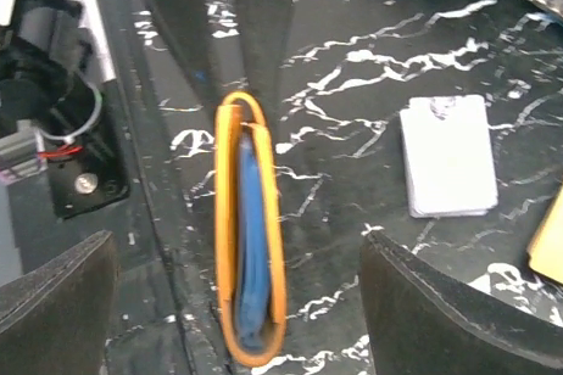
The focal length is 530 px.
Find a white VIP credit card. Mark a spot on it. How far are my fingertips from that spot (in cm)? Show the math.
Where the fingertips would meet: at (236, 240), depth: about 14.9 cm
White VIP credit card: at (445, 129), depth: about 40.5 cm
Ahead = object depth - fingertip depth = 40.5 - 14.9 = 25.6 cm
Right of the fingertips: about 15.7 cm
Down from the fingertips: about -5.2 cm
Distance = sqrt(ahead^2 + right^2 + down^2) = sqrt(25.6^2 + 15.7^2 + (-5.2)^2) = 30.5 cm
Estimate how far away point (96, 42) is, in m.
0.540
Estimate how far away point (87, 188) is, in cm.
46.8
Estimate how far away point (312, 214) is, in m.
0.422
